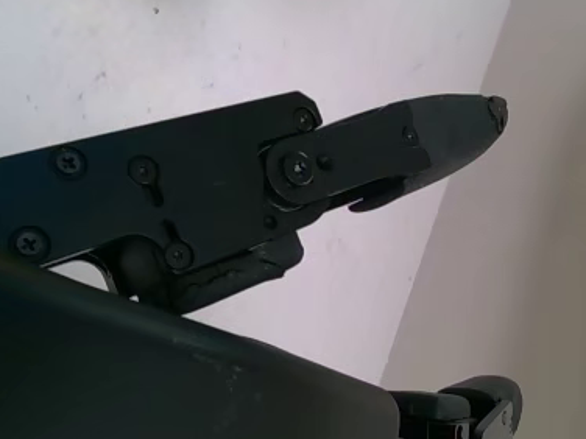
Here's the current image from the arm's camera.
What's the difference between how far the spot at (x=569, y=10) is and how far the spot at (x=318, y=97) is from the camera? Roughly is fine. 786 millimetres.
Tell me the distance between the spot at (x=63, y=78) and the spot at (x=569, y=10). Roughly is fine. 1262 millimetres.
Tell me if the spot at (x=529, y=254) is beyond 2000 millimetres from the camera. No.
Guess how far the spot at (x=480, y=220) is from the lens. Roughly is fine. 1050 millimetres.
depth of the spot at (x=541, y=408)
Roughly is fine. 845 millimetres.
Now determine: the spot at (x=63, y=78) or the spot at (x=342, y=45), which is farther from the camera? The spot at (x=342, y=45).
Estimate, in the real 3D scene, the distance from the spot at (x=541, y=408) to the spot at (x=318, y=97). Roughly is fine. 621 millimetres.
